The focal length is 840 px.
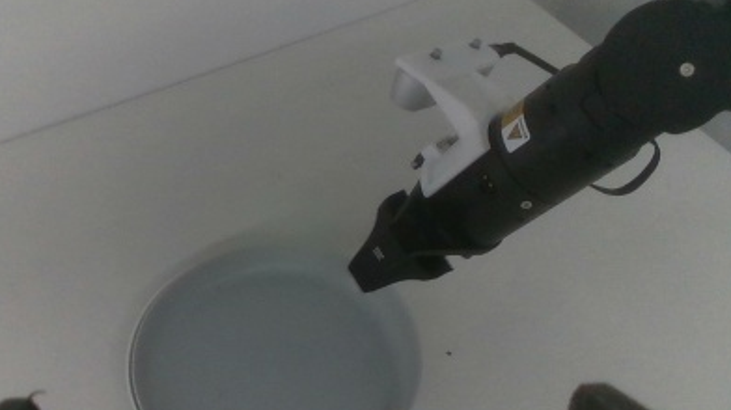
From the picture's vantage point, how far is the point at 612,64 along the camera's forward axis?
0.390 meters

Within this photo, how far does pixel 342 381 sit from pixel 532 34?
18.48 inches

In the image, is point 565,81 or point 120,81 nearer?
point 565,81

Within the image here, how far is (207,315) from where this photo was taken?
600mm

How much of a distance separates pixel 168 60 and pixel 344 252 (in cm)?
24.5

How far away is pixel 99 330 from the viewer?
0.578 m

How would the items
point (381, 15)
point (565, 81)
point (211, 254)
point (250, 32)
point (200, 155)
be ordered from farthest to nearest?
point (381, 15), point (250, 32), point (200, 155), point (211, 254), point (565, 81)

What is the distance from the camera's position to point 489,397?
59.4cm

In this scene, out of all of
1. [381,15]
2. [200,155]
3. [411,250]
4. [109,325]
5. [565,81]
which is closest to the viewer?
[565,81]

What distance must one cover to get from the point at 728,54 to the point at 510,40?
51.8cm

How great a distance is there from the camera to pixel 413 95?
48.8 cm

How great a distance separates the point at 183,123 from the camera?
0.743 meters

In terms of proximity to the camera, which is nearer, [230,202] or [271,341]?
[271,341]

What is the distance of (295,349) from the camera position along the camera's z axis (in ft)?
1.947

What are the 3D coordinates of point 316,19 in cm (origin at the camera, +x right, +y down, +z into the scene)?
(-4.9, -18.3, 84.1)

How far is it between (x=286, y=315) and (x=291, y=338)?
2.0cm

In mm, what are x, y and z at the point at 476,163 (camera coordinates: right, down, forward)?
(58, -22, 454)

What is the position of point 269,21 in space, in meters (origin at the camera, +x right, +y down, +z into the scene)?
(-0.091, -0.174, 0.801)

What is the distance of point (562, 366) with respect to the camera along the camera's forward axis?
2.037 feet

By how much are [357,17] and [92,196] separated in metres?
0.353

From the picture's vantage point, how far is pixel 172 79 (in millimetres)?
767

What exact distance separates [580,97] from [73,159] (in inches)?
17.40

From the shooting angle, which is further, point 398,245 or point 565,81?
point 398,245
